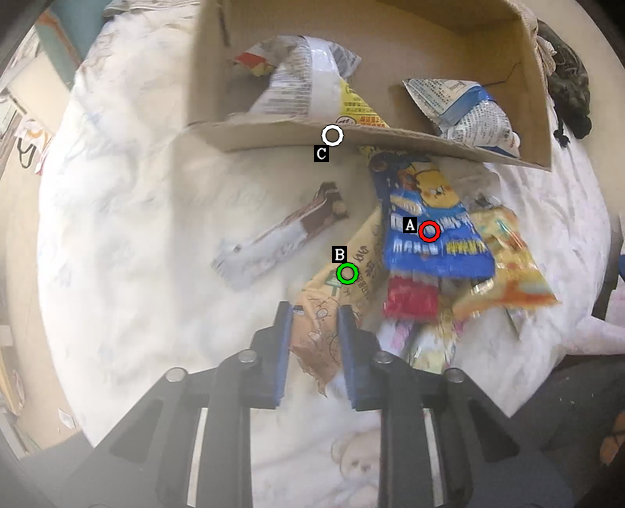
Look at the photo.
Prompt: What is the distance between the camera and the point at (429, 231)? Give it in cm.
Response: 12.7 centimetres

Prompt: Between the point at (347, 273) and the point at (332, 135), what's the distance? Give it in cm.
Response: 7.3 centimetres

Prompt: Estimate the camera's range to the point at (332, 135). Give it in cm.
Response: 11.2 centimetres

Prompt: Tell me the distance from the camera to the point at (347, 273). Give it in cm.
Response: 12.7 centimetres

